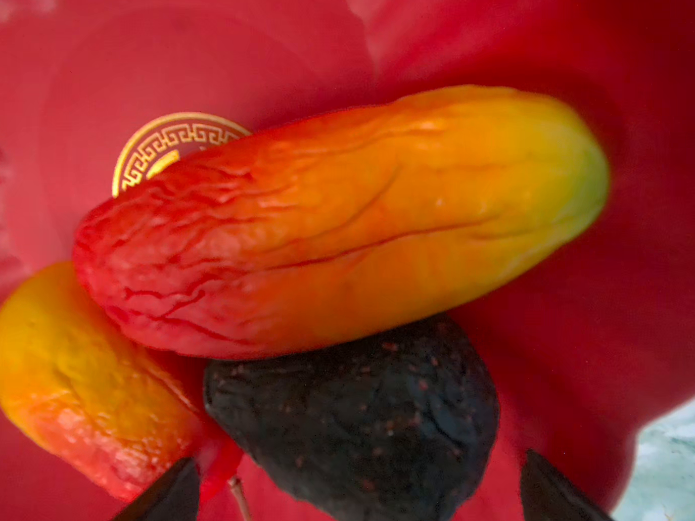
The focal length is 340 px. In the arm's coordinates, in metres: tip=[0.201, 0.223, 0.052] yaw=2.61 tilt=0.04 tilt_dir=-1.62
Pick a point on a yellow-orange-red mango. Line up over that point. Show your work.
Yellow-orange-red mango: pixel (335, 227)
Where the gripper would land: (353, 474)
Gap right in the picture ≈ -0.004 m
Gap up in the picture ≈ 0.067 m
Picture right, in the arm's axes = (cos(yaw), sin(yaw)) = (cos(2.61), sin(2.61)) = (-0.862, 0.507)
Picture up, in the arm's axes = (-sin(yaw), cos(yaw)) = (-0.507, -0.862)
Move = gap right × picture right + gap up × picture up = -0.004 × (-0.862, 0.507) + 0.067 × (-0.507, -0.862) = (-0.031, -0.060) m
Target = tip + move = (0.201, 0.223) + (-0.031, -0.060) = (0.170, 0.163) m
Distance to move = √((-0.031)² + (-0.060)²) = 0.068 m
Lined up already (within 0.02 m)? 0.068 ≥ 0.02, so no
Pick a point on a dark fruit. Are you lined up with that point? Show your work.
Dark fruit: pixel (366, 423)
Where the gripper would land: (353, 474)
Gap right in the picture ≈ 0.003 m
Gap up in the picture ≈ 0.030 m
Picture right, in the arm's axes = (cos(yaw), sin(yaw)) = (cos(2.61), sin(2.61)) = (-0.862, 0.507)
Picture up, in the arm's axes = (-sin(yaw), cos(yaw)) = (-0.507, -0.862)
Move = gap right × picture right + gap up × picture up = 0.003 × (-0.862, 0.507) + 0.030 × (-0.507, -0.862) = (-0.018, -0.024) m
Target = tip + move = (0.201, 0.223) + (-0.018, -0.024) = (0.183, 0.199) m
Distance to move = √((-0.018)² + (-0.024)²) = 0.030 m
Lined up (within 0.02 m)? 0.030 ≥ 0.02, so no
